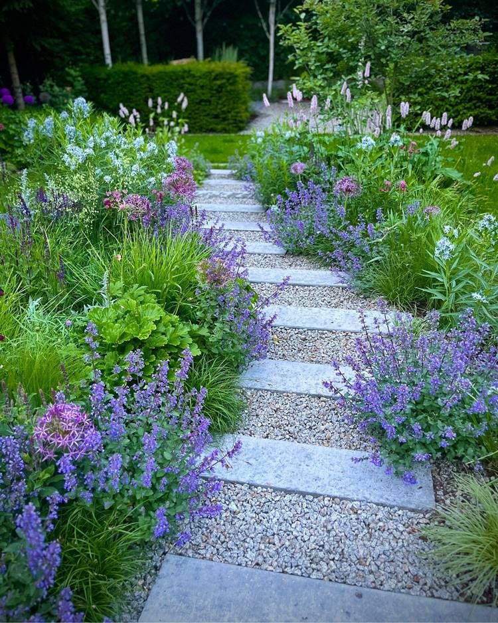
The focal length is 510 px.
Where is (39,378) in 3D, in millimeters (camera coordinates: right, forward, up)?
(-924, 2256, -297)

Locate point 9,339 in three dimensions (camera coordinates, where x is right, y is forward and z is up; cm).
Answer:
(-121, 258, -14)

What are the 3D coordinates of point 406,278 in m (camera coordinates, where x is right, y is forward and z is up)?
(1.12, 3.62, 0.23)

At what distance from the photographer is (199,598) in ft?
5.86

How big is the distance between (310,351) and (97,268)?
146cm

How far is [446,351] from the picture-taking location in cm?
245

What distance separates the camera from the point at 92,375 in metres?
2.08

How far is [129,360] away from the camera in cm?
223

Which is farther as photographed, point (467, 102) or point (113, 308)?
point (467, 102)

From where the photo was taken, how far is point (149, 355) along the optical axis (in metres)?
2.54

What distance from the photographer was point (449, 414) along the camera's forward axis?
2.32 meters

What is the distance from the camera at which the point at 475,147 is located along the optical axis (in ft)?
24.9

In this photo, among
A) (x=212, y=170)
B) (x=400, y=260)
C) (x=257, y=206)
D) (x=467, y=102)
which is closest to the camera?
(x=400, y=260)

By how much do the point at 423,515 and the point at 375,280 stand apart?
199 cm

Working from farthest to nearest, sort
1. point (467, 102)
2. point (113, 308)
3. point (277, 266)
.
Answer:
1. point (467, 102)
2. point (277, 266)
3. point (113, 308)

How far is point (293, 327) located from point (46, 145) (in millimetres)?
3212

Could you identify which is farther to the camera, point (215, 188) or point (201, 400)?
point (215, 188)

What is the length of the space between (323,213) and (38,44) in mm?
10123

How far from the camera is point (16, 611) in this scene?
4.86 ft

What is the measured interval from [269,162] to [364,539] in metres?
4.47

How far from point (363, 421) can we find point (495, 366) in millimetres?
647

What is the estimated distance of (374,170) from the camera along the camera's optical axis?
187 inches

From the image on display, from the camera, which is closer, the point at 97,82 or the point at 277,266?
the point at 277,266
